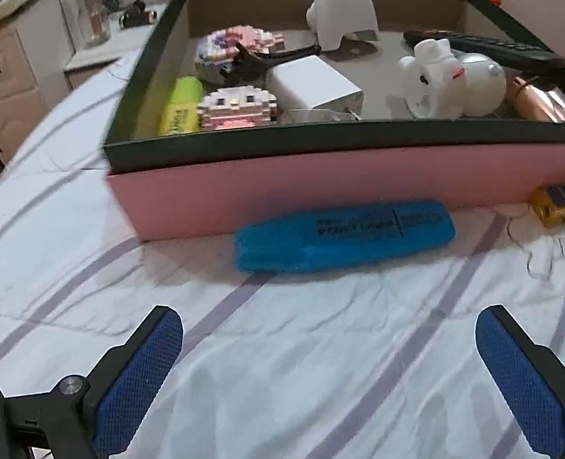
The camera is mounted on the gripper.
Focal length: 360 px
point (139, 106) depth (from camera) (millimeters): 157
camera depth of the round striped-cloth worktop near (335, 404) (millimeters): 120
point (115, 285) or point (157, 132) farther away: point (157, 132)
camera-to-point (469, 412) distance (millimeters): 113
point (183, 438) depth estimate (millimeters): 113
